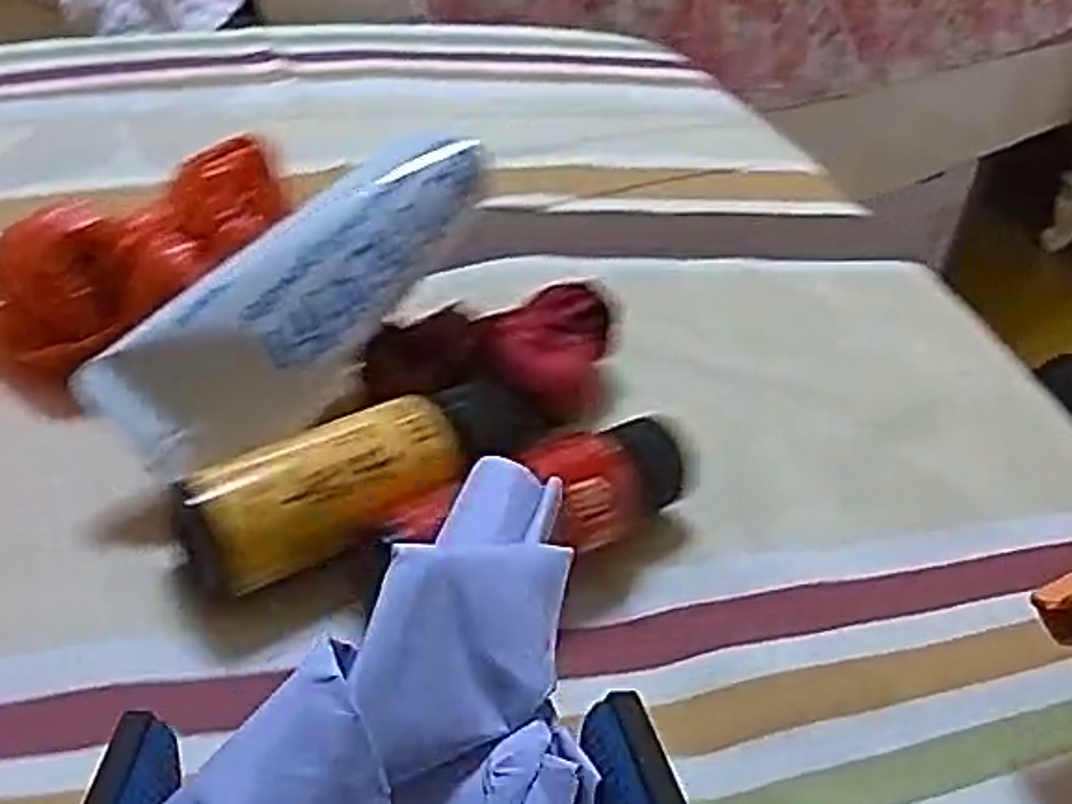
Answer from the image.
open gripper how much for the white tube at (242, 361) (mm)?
30 mm
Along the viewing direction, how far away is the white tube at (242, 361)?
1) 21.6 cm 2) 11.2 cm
1) 21.6 cm
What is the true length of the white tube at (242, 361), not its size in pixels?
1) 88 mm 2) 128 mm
1) 88 mm
